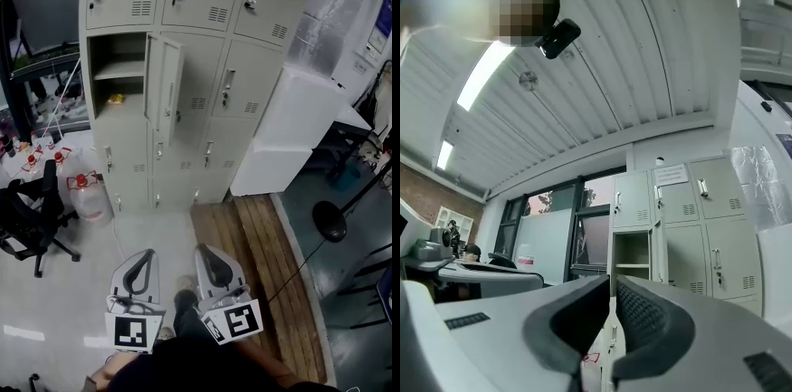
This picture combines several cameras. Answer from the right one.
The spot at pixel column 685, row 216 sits 2.3 feet from the camera.
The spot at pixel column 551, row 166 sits 8.0 feet from the camera.
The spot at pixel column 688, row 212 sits 2.3 feet from the camera.
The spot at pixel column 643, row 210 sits 2.8 feet from the camera.
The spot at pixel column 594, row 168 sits 7.3 feet from the camera.
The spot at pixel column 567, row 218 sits 7.3 feet from the camera.
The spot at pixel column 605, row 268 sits 4.9 feet from the camera.
